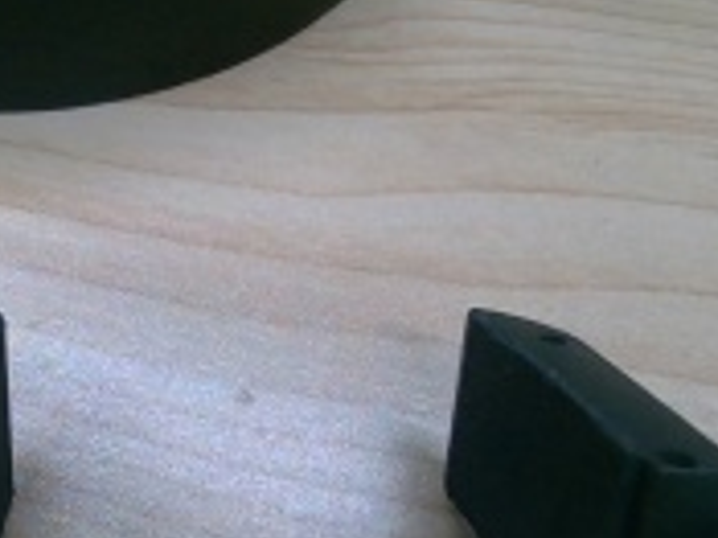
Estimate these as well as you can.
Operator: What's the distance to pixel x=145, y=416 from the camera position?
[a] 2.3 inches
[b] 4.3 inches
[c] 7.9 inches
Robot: [b]
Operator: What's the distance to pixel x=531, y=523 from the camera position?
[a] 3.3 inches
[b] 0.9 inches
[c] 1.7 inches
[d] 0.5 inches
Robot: [a]
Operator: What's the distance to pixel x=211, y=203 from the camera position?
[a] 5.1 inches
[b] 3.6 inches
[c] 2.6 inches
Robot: [a]
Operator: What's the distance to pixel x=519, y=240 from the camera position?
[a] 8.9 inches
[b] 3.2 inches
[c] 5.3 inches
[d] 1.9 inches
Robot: [c]
